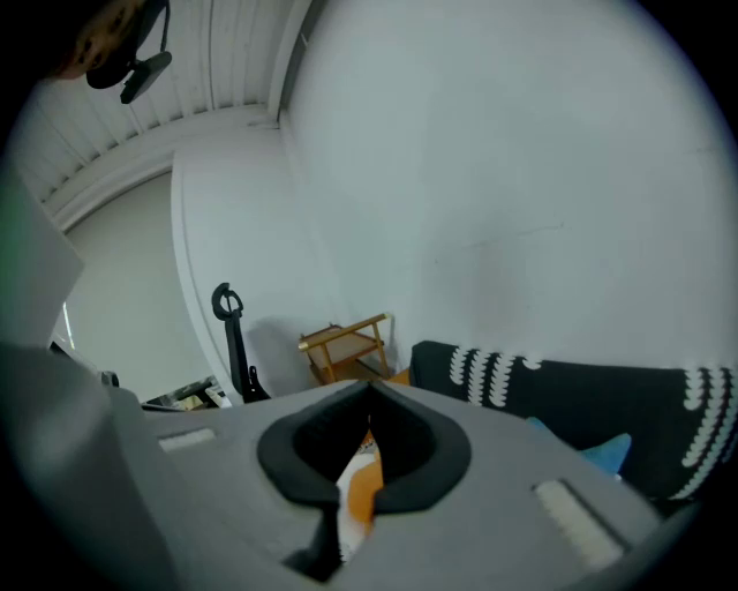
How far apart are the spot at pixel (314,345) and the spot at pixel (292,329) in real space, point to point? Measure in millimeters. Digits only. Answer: 719
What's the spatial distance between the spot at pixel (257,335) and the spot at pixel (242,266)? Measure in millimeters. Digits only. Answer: 502
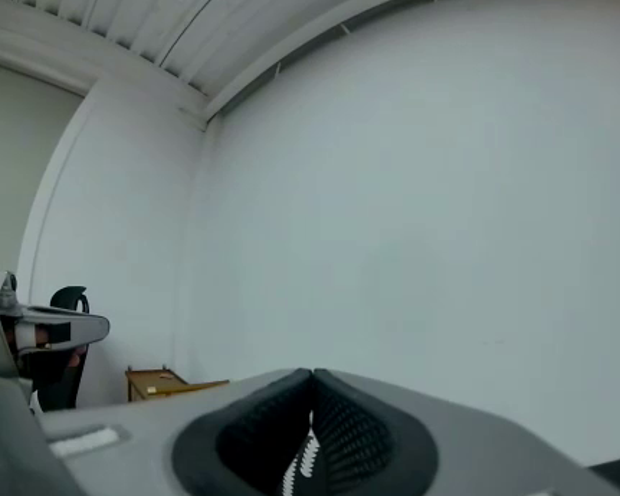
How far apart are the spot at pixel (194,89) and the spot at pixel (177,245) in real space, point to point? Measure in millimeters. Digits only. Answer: 1483
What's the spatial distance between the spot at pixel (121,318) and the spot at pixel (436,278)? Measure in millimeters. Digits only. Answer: 1560
